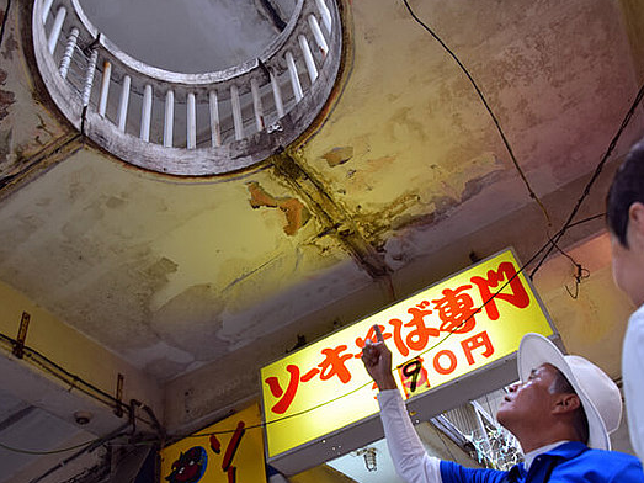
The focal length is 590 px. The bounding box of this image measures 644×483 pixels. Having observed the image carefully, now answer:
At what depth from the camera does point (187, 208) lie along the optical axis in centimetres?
454

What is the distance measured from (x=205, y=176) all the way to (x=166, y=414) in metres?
2.52

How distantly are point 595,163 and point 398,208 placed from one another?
156cm

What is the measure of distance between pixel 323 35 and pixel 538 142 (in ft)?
6.37

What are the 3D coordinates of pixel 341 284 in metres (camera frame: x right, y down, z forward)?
(0.17, 0.37, 5.21)

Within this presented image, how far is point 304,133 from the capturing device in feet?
14.0

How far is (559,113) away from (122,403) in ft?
14.1

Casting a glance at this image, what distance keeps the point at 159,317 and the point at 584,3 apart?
4051 millimetres

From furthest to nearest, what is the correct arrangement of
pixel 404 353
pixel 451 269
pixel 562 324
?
pixel 562 324 > pixel 451 269 > pixel 404 353

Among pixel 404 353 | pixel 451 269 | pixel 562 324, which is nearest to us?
pixel 404 353

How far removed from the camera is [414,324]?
4.18 m

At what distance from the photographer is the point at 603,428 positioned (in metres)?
2.03

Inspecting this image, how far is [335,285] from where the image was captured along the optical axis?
5.22 m

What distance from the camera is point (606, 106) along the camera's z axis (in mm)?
4313

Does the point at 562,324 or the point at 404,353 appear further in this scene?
the point at 562,324

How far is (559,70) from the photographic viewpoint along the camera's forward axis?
4115 millimetres

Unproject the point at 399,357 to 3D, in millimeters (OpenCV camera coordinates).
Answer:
(531, 798, 4058)

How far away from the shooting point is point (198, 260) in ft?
16.0

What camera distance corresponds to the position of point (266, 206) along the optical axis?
15.2 ft

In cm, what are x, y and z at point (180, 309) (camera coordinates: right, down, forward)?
(-123, 60, 518)

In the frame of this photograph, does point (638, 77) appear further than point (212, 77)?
No

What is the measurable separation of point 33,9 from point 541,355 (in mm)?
3462
